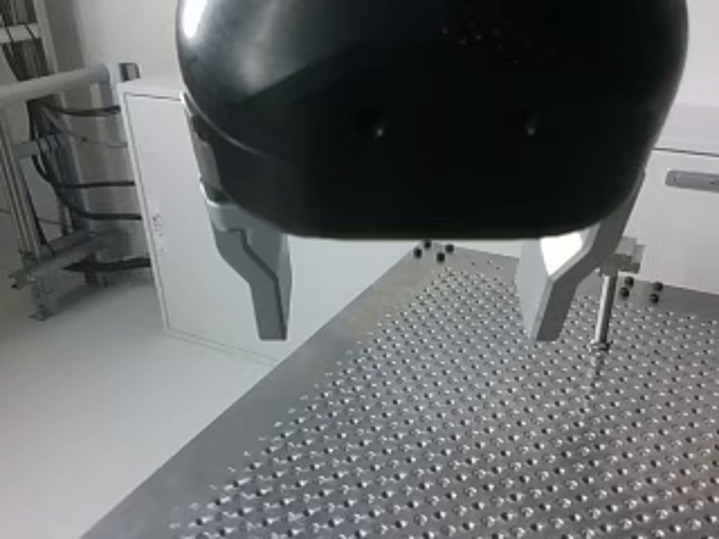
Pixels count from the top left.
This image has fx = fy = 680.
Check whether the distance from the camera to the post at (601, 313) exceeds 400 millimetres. Yes
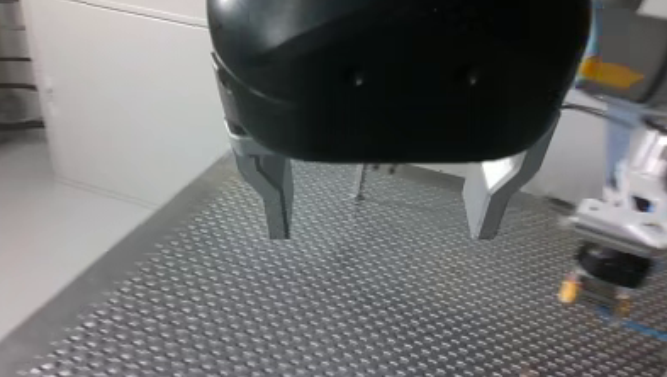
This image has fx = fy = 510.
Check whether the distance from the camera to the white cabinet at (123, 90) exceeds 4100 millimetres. No
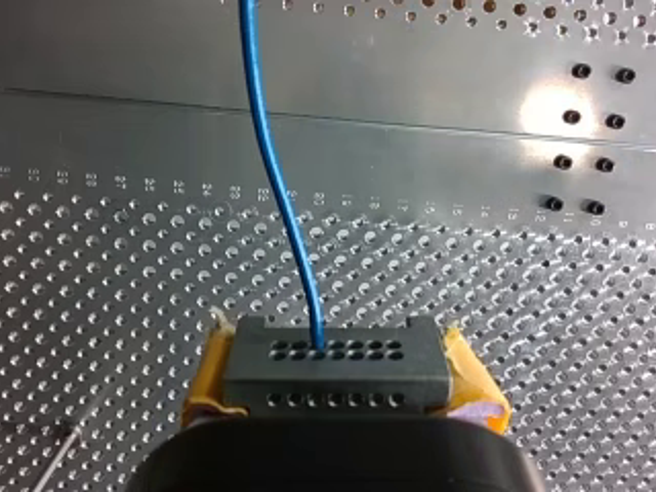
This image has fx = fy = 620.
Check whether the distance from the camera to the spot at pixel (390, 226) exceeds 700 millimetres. No
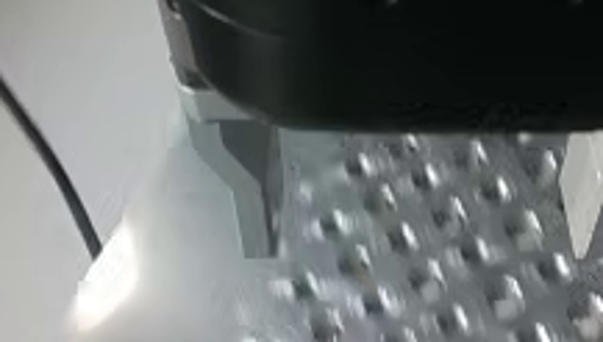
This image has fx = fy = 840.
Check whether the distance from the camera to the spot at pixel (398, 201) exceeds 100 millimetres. Yes
